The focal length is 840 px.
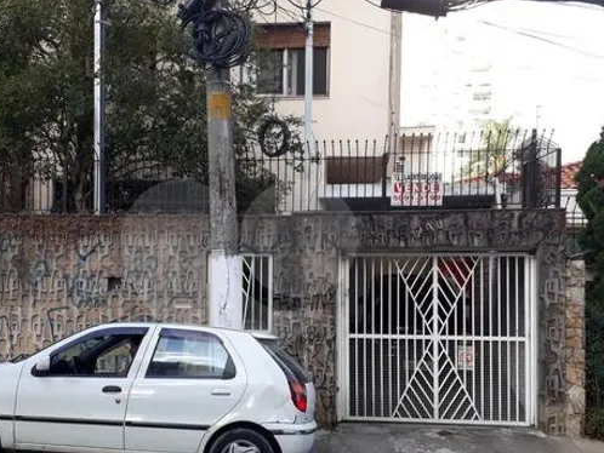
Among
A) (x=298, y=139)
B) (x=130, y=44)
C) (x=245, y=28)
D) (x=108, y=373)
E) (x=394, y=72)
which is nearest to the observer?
(x=108, y=373)

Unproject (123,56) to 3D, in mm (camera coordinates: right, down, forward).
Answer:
(-2445, -2323, 11407)

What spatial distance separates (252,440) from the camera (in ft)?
23.1

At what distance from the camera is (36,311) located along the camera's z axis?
10.6 meters

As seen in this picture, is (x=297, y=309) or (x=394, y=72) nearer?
(x=297, y=309)

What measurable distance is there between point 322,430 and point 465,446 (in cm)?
165

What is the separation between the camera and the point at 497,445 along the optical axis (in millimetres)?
9484

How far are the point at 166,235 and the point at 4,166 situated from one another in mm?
2542

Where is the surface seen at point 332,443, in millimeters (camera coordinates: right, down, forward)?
(345, 2427, 9236)

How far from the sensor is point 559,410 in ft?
33.0

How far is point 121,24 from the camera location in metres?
11.4

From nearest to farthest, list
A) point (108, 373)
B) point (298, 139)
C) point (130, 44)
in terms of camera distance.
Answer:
point (108, 373)
point (130, 44)
point (298, 139)

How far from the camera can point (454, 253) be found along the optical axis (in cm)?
1055

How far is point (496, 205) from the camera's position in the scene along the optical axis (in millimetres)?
11526

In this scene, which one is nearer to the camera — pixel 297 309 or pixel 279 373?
pixel 279 373

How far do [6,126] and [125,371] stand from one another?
16.6 ft

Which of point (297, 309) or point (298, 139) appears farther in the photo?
point (298, 139)

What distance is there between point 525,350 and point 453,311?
99 cm

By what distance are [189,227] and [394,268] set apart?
2652 millimetres

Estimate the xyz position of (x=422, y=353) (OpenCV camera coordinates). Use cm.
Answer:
(149, 158, 1045)

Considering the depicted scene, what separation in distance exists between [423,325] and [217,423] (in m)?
4.16

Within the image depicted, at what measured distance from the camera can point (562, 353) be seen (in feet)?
33.2

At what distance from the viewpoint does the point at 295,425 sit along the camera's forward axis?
23.2 feet
